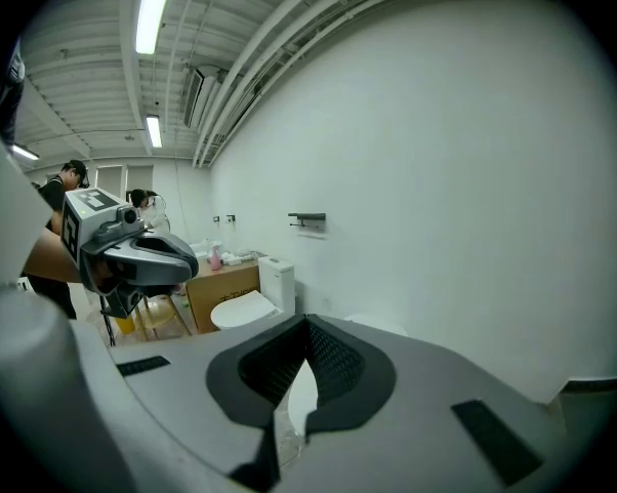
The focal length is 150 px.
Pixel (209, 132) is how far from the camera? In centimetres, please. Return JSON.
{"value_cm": 223}

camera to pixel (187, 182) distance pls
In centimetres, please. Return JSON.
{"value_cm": 362}

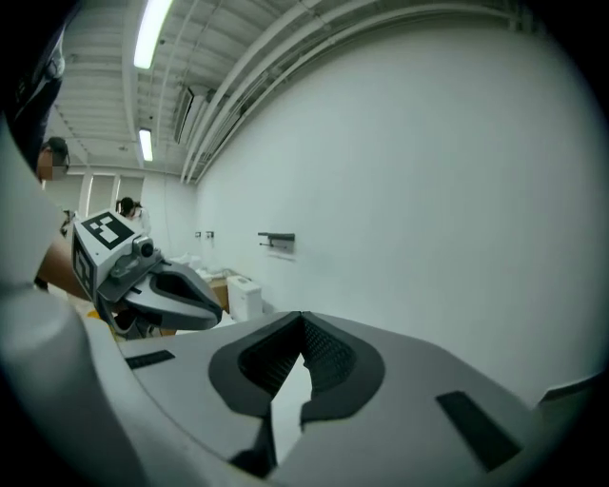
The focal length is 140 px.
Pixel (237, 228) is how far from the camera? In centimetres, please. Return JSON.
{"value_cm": 158}

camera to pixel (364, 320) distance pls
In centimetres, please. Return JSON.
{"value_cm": 64}

